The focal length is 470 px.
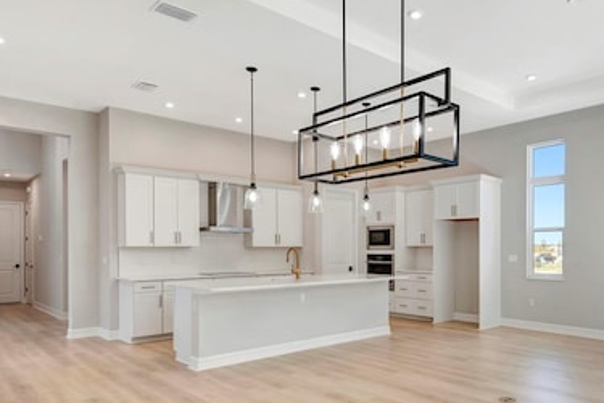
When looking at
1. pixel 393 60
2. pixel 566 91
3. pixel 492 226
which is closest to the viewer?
pixel 393 60

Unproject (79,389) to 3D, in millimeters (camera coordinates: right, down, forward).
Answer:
(-1947, 1707, 4472)

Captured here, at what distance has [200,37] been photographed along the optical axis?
15.6 feet

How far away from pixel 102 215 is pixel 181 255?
3.91 ft

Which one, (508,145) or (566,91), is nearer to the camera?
(566,91)

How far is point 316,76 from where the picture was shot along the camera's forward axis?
5.54 meters

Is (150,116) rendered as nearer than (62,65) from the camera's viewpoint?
No

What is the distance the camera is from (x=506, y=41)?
4.79m

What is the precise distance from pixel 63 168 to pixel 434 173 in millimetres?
6727

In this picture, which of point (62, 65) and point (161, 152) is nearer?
point (62, 65)

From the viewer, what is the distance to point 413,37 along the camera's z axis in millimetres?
4795

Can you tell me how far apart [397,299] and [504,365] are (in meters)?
3.71

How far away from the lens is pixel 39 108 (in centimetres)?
718

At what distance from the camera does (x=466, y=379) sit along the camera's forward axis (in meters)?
4.11

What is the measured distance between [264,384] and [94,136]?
4932 mm

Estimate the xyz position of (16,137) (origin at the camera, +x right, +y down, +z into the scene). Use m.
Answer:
(-5.72, -1.22, 11.06)

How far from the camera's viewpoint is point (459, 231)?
789 centimetres

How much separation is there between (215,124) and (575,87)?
5.43 metres

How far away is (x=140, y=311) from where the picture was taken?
6.61 metres

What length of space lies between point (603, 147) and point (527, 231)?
1.62 m

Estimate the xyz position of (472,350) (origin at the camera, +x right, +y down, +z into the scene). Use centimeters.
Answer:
(209, 183, 530)

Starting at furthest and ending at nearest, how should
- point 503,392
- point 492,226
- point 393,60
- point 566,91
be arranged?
point 492,226
point 566,91
point 393,60
point 503,392

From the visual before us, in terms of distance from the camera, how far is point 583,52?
4.94m
